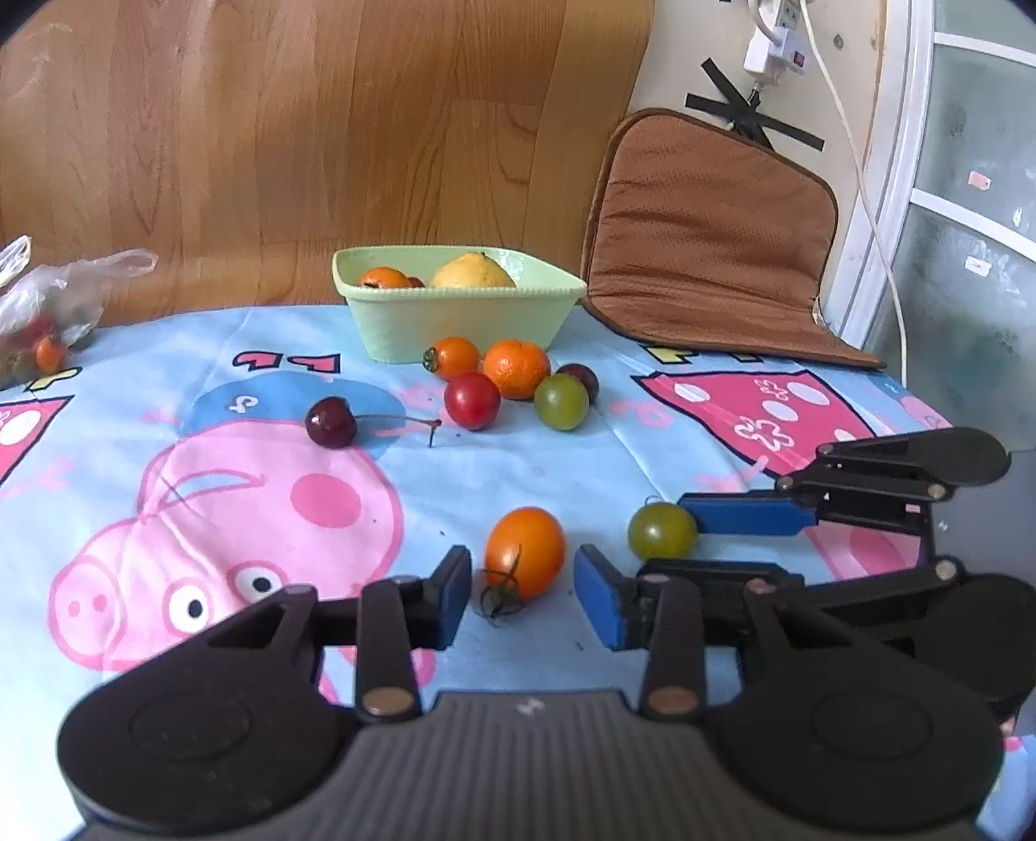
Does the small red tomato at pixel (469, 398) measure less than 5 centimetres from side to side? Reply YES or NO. YES
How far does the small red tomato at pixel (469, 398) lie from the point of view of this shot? 23.7 centimetres
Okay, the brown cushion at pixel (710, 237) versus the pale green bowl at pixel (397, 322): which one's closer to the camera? The pale green bowl
